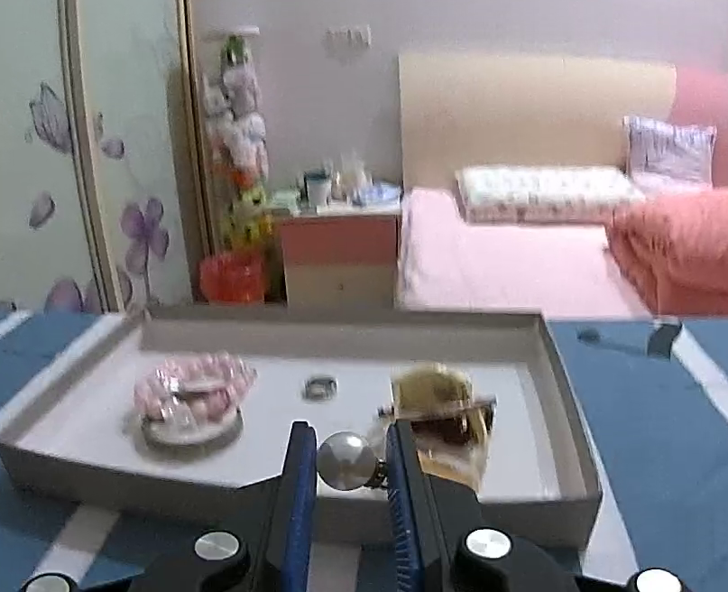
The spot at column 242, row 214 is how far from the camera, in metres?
About 2.171 metres from the camera.
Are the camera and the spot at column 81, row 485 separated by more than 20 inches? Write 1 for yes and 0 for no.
0
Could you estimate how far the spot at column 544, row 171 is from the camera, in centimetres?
The spot at column 544, row 171 sits about 203.5 centimetres away.
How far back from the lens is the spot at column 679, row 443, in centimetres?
The spot at column 679, row 443 sits about 29.6 centimetres away.
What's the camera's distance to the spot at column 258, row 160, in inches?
The depth is 84.3 inches.
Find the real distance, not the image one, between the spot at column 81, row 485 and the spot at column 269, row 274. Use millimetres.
I get 1985 millimetres.
